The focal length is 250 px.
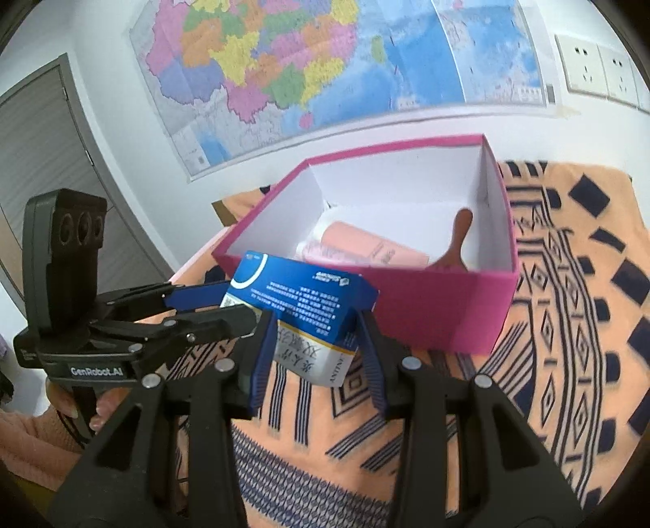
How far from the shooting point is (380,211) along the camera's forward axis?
387 millimetres

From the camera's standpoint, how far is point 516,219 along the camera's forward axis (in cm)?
25.8

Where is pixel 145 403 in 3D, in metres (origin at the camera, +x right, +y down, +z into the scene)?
(-0.050, 0.044, 0.051)

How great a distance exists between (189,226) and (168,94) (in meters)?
0.569

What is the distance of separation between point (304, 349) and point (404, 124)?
1.168ft

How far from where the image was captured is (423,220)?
328 millimetres

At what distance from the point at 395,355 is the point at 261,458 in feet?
0.599

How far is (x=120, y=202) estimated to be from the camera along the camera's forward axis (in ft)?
3.512

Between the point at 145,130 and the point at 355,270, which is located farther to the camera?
the point at 145,130

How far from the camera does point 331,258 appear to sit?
12.15 inches

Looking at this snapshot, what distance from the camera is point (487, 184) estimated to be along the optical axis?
27.9 cm

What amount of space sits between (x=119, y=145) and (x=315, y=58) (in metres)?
1.133

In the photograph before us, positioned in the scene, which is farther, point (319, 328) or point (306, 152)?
point (306, 152)

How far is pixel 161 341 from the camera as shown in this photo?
9.5 cm

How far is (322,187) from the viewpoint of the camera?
1.424 feet

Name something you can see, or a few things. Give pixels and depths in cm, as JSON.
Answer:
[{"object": "brown wooden handle", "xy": [457, 239], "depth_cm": 26.4}]

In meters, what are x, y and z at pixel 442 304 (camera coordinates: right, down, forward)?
(0.084, 0.033, 0.149)

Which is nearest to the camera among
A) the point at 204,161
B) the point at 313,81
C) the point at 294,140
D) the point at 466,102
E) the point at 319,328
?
the point at 319,328
